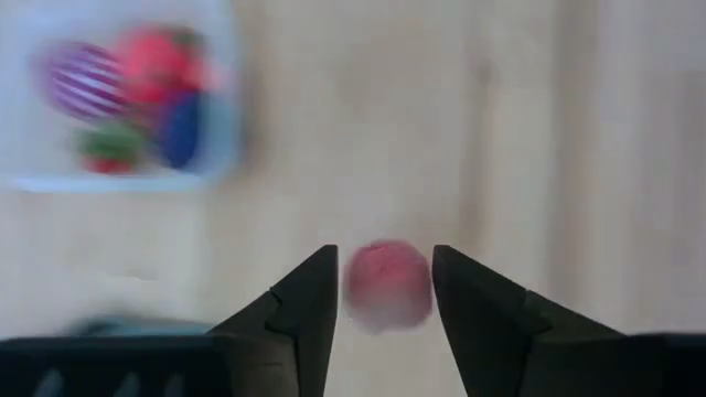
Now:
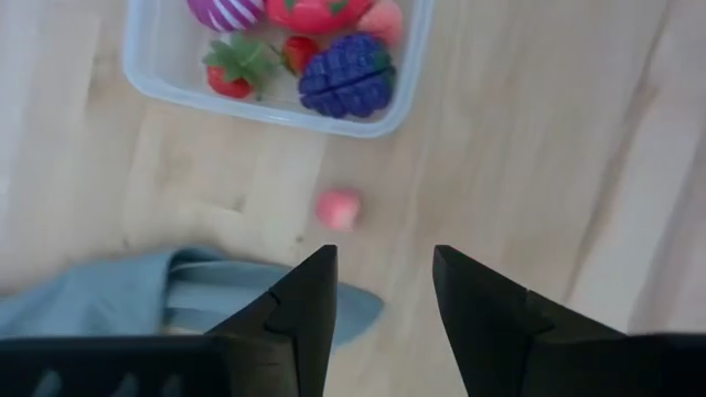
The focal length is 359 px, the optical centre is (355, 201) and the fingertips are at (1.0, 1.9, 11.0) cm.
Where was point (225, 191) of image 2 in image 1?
[128, 262]
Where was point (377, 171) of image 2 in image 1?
[249, 206]
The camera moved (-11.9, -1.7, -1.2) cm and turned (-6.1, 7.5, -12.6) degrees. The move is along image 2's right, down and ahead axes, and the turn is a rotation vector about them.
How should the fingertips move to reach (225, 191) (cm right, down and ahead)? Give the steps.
Same point in image 1: (128, 262)
Lens distortion: small
Without the rotation = (128, 262) rotated by (6.1, -7.5, 12.6) degrees = (53, 167)
Shift in x = 53 - 225 = -172 px
Pixels from centre = 53 - 355 = -302 px
Depth = (focal length * move right - pixels from centre * move ahead) / shift = (359 * (-11.9) - (-302) * (-1.2)) / (-172) = (-4272.1 - 362.4) / (-172) = -4634.5 / (-172) = 26.9 cm
Right of the camera = (x - centre x) * depth / focal length = (225 - 355) * 26.9 / 359 = -9.7 cm
Down from the camera = (y - centre y) * depth / focal length = (191 - 201) * 26.9 / 359 = -0.7 cm
From the fingertips = (right, down, depth) - fingertips = (-9.7, -0.7, 26.9) - (1.0, 1.9, 11.0) = (-10.7, -2.6, 15.9) cm
Between the fingers? no
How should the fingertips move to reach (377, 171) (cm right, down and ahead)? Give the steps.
Same point in image 1: (249, 206)
Lens distortion: small
Without the rotation = (249, 206) rotated by (6.1, -7.5, 12.6) degrees = (201, 137)
Shift in x = 201 - 377 = -176 px
Pixels from centre = 201 - 355 = -154 px
Depth = (focal length * move right - pixels from centre * move ahead) / shift = (359 * (-11.9) - (-154) * (-1.2)) / (-176) = (-4272.1 - 184.8) / (-176) = -4456.9 / (-176) = 25.3 cm
Right of the camera = (x - centre x) * depth / focal length = (377 - 355) * 25.3 / 359 = 1.6 cm
Down from the camera = (y - centre y) * depth / focal length = (171 - 201) * 25.3 / 359 = -2.1 cm
From the fingertips = (right, down, depth) - fingertips = (1.6, -2.1, 25.3) - (1.0, 1.9, 11.0) = (0.6, -4.0, 14.3) cm
Between the fingers? no
